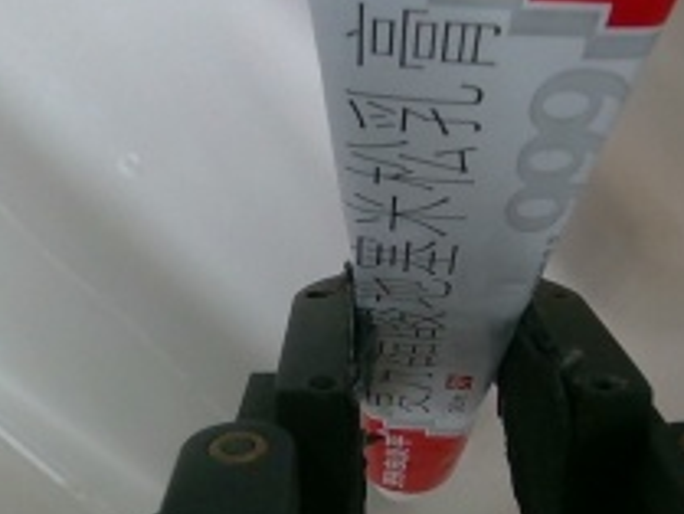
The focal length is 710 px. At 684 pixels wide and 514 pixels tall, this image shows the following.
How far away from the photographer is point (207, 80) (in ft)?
0.55

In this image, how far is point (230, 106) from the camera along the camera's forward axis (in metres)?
0.17

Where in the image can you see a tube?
(486, 152)

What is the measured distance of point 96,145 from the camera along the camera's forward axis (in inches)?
6.79

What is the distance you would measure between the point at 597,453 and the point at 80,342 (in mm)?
141

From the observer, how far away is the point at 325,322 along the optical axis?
0.294ft

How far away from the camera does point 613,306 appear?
0.17 meters

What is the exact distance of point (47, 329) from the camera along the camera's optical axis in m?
0.18

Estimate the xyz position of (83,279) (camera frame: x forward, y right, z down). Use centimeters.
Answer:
(17.8, -6.3, 0.6)

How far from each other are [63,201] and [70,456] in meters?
0.07

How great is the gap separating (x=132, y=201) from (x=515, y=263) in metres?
0.12

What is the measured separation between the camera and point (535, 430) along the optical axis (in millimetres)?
85

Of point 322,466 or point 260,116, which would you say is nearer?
point 322,466

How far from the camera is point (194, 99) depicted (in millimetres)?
169

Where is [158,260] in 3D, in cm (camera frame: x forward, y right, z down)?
(17.6, -4.4, 0.1)

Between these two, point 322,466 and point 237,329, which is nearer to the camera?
point 322,466

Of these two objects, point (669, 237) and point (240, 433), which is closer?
point (240, 433)
